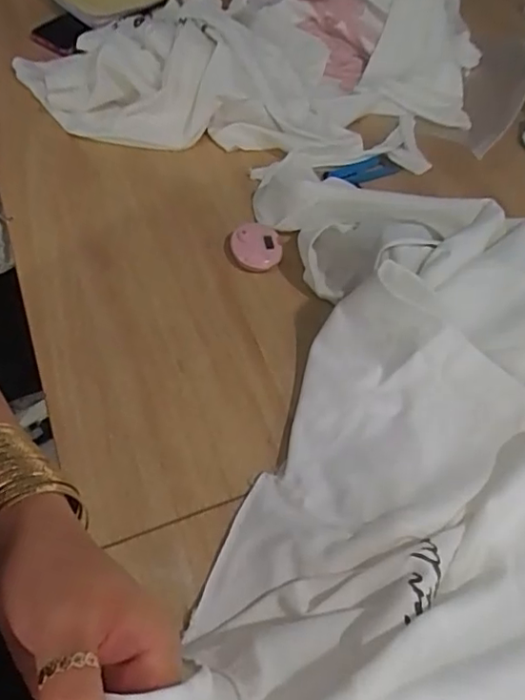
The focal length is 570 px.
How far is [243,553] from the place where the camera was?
0.396 m

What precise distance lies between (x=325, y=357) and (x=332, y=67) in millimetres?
481

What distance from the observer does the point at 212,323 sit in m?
0.513

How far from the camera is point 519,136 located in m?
0.696

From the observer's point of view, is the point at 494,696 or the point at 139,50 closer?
the point at 494,696

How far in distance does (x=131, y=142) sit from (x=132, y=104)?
5.2 cm

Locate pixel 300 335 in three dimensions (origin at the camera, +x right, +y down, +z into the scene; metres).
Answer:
(0.034, -0.014, 0.506)

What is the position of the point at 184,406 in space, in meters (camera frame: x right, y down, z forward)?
(-0.064, 0.046, 0.467)

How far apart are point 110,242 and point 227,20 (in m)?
0.335

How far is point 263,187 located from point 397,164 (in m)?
0.172

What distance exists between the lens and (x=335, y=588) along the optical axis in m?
0.374

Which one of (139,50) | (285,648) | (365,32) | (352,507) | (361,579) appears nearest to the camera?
(285,648)

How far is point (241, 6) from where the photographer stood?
831mm

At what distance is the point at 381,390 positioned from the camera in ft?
1.504

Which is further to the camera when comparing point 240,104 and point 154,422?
point 240,104

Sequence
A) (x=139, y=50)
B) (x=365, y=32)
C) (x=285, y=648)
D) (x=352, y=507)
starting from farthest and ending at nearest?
(x=365, y=32)
(x=139, y=50)
(x=352, y=507)
(x=285, y=648)

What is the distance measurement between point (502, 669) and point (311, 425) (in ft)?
0.640

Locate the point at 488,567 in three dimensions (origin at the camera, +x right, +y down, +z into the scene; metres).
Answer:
(0.151, 0.145, 0.391)

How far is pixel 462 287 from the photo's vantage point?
0.480 metres

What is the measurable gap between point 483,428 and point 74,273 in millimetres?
384

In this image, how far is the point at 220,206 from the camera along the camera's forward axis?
602mm

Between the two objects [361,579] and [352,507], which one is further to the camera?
[352,507]

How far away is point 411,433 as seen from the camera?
17.48 inches
